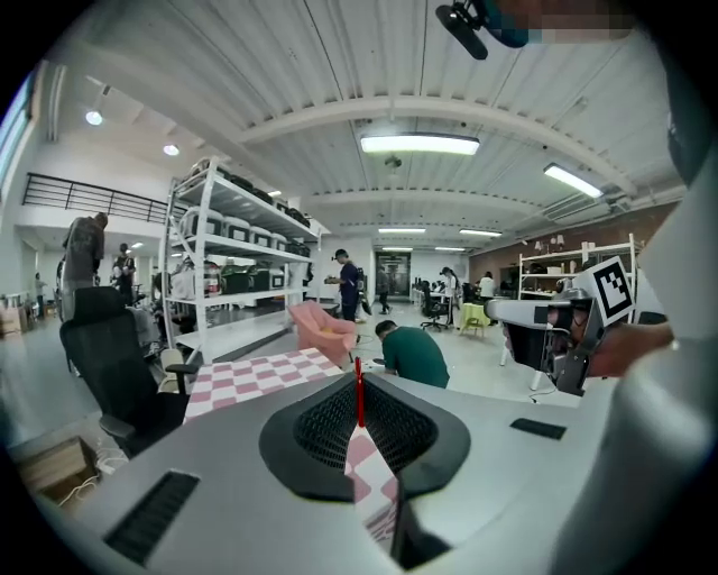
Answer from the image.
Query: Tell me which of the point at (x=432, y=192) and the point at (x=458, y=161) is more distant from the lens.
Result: The point at (x=432, y=192)
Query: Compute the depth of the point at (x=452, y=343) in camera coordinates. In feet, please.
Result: About 9.5 feet
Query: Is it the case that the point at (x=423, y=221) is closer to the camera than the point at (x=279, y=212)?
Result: No
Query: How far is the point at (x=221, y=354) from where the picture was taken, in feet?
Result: About 3.2 feet
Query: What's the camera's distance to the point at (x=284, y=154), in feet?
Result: About 6.2 feet
